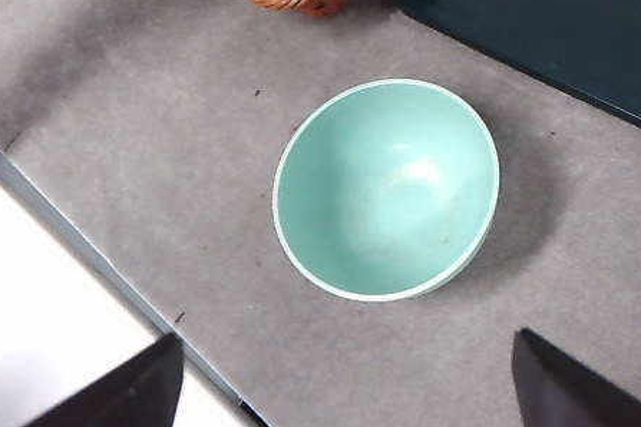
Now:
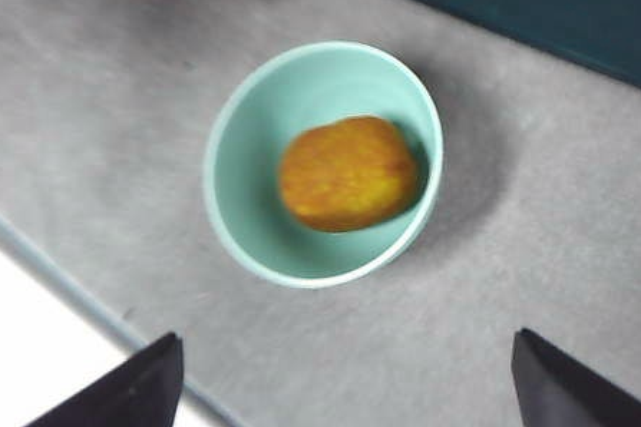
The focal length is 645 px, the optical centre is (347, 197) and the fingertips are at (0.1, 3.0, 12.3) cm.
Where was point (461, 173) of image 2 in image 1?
[510, 213]
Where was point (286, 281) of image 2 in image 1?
[338, 295]
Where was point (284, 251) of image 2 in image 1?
[336, 269]
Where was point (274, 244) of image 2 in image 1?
[327, 261]
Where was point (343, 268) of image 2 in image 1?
[390, 289]
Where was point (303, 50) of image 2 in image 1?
[372, 85]
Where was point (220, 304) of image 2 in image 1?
[267, 316]
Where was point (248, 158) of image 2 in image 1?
[311, 179]
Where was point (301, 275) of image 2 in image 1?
[351, 290]
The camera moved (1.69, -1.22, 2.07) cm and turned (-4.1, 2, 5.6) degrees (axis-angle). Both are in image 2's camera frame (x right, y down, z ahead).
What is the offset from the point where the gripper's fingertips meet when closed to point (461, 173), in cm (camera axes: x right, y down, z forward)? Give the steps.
In image 1: (510, 213)
Lens distortion: small
Corrected for the turn = (510, 213) rotated by (4.1, -2, -5.6) degrees = (485, 152)
Shift in x = 485 − 461 = 24 px
Pixels from centre = 485 − 347 = 138 px
Depth = (focal length × move right − pixels from centre × move ahead) ÷ shift = (645 × 1.69 − 138 × 2.07) ÷ 24 = (1090.05 − 285.66) ÷ 24 = 804.39 ÷ 24 = 33.5 cm
Right of the camera = (x − centre x) × depth ÷ focal length = (461 − 347) × 33.5 ÷ 645 = 5.9 cm
Down from the camera = (y − centre y) × depth ÷ focal length = (173 − 197) × 33.5 ÷ 645 = -1.2 cm
From the fingertips = (right, down, depth) − fingertips = (5.9, -1.2, 33.5) − (0.1, 3.0, 12.3) = (5.8, -4.2, 21.2) cm
Would closing now pinch that exact spot? no
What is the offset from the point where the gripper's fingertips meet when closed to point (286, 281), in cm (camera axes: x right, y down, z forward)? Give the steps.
In image 1: (338, 295)
Lens distortion: small
Corrected for the turn = (338, 295) rotated by (4.1, -2, -5.6) degrees = (323, 250)
Shift in x = 323 − 286 = 37 px
Pixels from centre = 323 − 347 = -24 px
Depth = (focal length × move right − pixels from centre × move ahead) ÷ shift = (645 × 1.69 − (-24) × 2.07) ÷ 37 = (1090.05 − (-49.68)) ÷ 37 = 1139.73 ÷ 37 = 30.8 cm
Right of the camera = (x − centre x) × depth ÷ focal length = (286 − 347) × 30.8 ÷ 645 = -2.9 cm
Down from the camera = (y − centre y) × depth ÷ focal length = (281 − 197) × 30.8 ÷ 645 = 4.0 cm
From the fingertips = (right, down, depth) − fingertips = (-2.9, 4.0, 30.8) − (0.1, 3.0, 12.3) = (-3.0, 1.0, 18.5) cm
Would closing now pinch that exact spot? no
